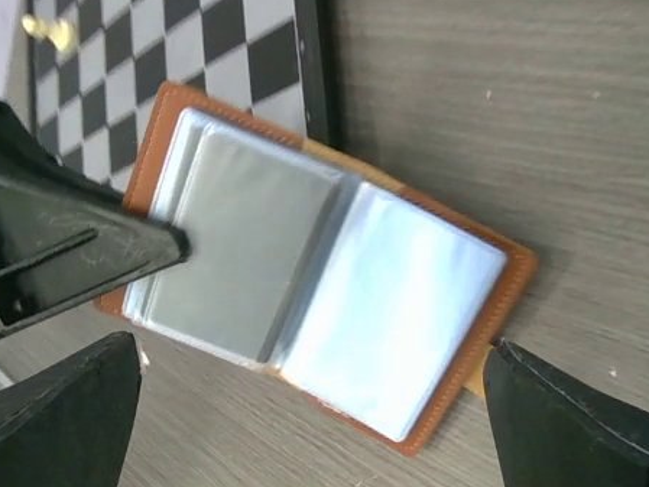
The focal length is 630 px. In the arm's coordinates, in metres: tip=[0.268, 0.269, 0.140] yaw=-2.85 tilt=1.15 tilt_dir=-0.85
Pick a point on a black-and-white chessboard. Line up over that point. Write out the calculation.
Black-and-white chessboard: pixel (190, 7)
Where the gripper would land: (536, 351)
Offset right in the picture ~ -0.189 m
Offset up in the picture ~ 0.199 m
Picture right, in the arm's axes = (cos(yaw), sin(yaw)) = (cos(-2.85), sin(-2.85)) = (-0.958, -0.287)
Picture up, in the arm's axes = (-sin(yaw), cos(yaw)) = (0.287, -0.958)
Move = offset right * picture right + offset up * picture up = -0.189 * (-0.958, -0.287) + 0.199 * (0.287, -0.958) = (0.238, -0.136) m
New position = tip + move = (0.268, 0.269) + (0.238, -0.136) = (0.506, 0.133) m
Length of the move = sqrt(0.238**2 + (-0.136)**2) = 0.274 m
Already lined up (within 0.02 m)? 0.274 >= 0.02, so no
